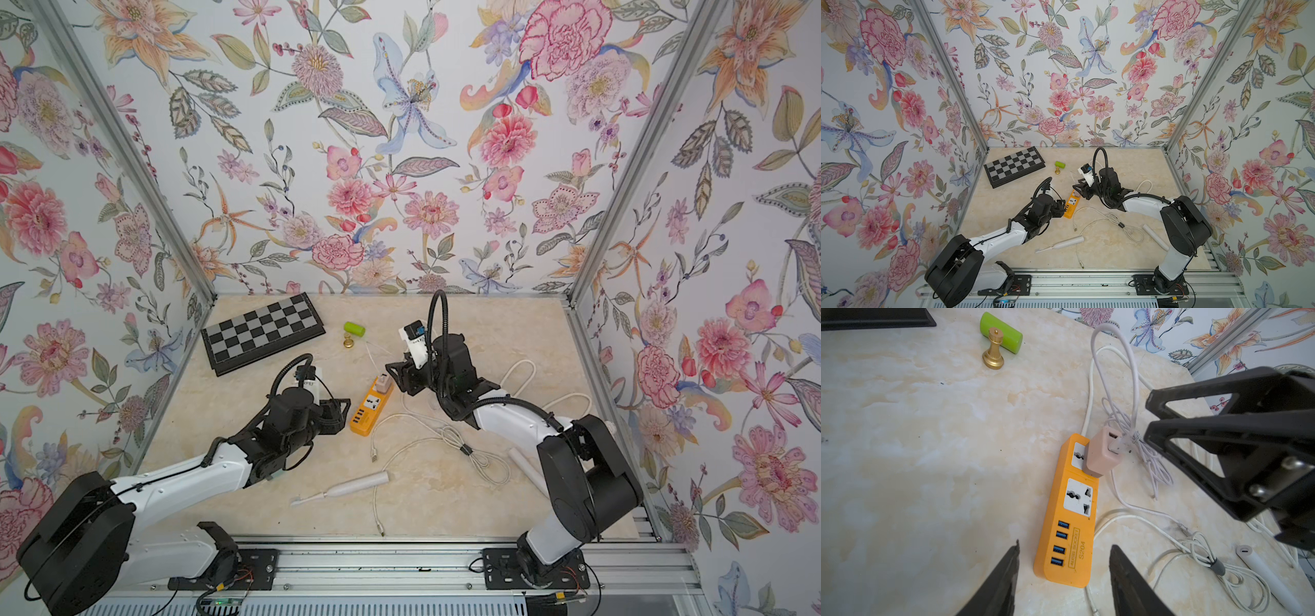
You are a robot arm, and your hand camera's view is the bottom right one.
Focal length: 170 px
finger alignment to the pink adapter at (1099, 452) - 3.5 centimeters to the right, then 1.0 centimeters up
the orange power strip at (1066, 521) offset left or right - 0.1 centimeters to the right
estimated depth of the orange power strip at (1066, 521) - 17.5 centimeters
